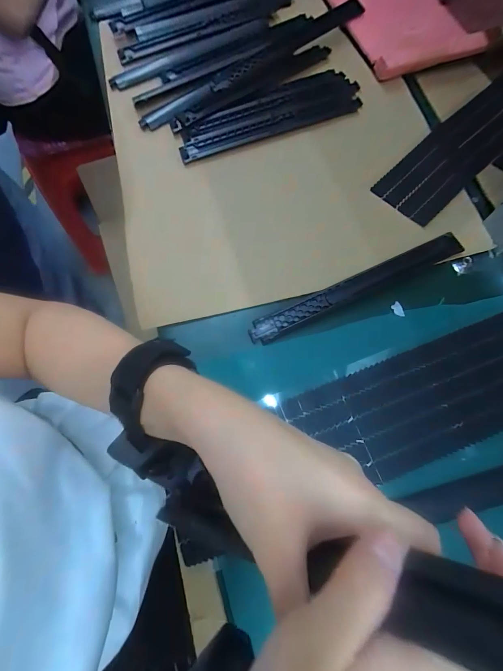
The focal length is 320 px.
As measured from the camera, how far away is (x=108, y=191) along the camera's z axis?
1046 mm

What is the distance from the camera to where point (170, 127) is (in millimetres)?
419

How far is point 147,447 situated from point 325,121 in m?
0.430

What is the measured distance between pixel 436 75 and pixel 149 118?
39.0cm

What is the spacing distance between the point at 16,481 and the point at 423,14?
2.248 feet

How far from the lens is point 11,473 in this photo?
0.177 m

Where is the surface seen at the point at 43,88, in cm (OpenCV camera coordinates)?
(-40.2, -47.7, 62.3)

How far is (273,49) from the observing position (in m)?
0.439

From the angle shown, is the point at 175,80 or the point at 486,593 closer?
the point at 486,593

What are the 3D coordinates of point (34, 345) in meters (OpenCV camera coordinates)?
(-0.158, 0.007, 0.235)

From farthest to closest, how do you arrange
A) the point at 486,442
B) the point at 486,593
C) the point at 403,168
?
the point at 403,168 > the point at 486,442 > the point at 486,593

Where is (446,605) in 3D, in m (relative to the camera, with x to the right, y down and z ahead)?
(0.061, 0.085, 0.101)

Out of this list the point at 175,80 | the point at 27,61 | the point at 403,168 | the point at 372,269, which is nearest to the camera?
the point at 372,269

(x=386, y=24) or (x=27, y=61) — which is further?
(x=27, y=61)

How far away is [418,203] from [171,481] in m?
0.376

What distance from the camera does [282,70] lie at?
0.434 m

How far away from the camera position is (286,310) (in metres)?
0.329

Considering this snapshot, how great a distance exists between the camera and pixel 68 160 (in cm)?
78.3

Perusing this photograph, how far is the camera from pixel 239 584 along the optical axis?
0.255m

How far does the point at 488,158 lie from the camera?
37.9cm

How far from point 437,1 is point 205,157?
0.409 metres

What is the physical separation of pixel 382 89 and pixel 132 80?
33.6 cm

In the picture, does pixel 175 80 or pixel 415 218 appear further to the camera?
pixel 175 80
